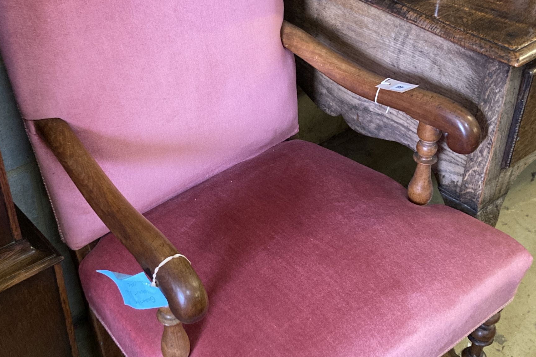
Q1. Judging by the image, how wide do you think the blue paper tag at (137, 290) is? [mm]
A1. Roughly 41mm.

